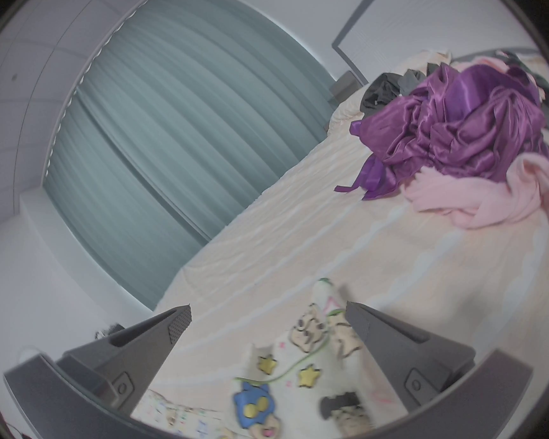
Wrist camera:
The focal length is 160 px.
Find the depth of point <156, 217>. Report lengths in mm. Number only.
1312
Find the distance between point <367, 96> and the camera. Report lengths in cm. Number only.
35.6
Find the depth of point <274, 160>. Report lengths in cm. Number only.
123.8
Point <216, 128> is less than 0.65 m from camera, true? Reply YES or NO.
NO
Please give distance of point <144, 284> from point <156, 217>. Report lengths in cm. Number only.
98.0
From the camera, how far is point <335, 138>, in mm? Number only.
708
